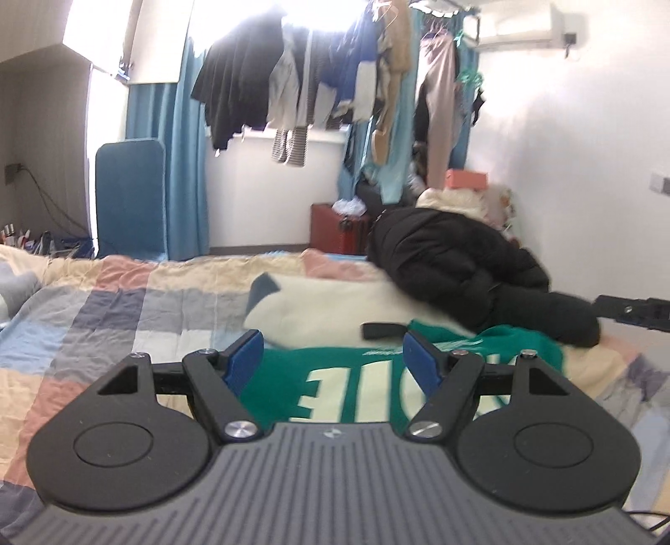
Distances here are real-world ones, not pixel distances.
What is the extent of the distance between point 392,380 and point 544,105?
220.8 cm

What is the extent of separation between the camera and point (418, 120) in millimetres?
1752

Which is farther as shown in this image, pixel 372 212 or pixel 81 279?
pixel 372 212

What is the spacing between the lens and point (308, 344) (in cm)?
54.8

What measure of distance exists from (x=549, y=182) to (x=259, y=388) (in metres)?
2.12

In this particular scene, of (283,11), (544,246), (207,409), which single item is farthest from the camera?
(544,246)

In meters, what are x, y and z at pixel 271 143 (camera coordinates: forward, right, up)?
(2.408, -0.511, 0.991)

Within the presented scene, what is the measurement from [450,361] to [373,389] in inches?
11.77

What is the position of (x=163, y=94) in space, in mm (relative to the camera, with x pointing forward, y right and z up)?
(1779, -1217, 1227)

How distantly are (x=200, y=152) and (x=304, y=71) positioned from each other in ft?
3.32

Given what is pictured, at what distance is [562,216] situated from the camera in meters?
1.61

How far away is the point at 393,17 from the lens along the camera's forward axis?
127.9 centimetres

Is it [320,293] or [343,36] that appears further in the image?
[343,36]

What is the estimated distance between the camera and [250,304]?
2.205ft

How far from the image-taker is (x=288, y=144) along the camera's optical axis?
6.295 feet

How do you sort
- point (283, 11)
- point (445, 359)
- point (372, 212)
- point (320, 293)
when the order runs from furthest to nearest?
point (372, 212)
point (283, 11)
point (320, 293)
point (445, 359)

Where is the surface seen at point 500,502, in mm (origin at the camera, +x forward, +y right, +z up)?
(37, 29, -41)

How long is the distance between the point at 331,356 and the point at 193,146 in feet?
7.14

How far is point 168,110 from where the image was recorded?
72.94 inches

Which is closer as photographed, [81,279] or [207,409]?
[207,409]

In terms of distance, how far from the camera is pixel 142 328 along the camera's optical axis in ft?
1.91

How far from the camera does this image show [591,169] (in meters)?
1.37

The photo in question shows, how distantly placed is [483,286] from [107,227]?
1.55 metres
